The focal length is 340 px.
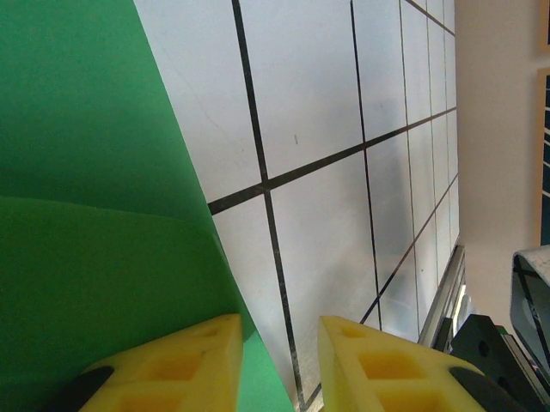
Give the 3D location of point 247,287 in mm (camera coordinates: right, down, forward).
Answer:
(-9, 27, 115)

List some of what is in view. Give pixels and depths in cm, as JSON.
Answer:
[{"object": "paper plane", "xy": [95, 215], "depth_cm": 6.6}]

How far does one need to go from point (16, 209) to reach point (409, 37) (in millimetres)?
307

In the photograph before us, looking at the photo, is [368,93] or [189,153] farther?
[368,93]

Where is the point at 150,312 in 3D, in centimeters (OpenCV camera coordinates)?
(-2.7, 2.3, 7.5)

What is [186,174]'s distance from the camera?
86mm

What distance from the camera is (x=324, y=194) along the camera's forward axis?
159mm

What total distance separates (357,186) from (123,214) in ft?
0.475

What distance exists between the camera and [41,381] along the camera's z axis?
6.1 centimetres

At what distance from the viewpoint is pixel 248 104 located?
113 mm

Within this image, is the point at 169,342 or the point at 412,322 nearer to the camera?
the point at 169,342

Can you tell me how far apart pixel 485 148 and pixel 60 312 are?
2.063ft

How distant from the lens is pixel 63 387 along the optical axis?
6.3cm

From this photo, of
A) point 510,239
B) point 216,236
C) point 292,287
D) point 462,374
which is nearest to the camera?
point 462,374

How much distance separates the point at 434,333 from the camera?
377 millimetres

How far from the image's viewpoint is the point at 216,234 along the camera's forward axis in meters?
0.094

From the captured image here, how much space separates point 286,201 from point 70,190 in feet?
0.268

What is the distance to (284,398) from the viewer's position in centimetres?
12.0
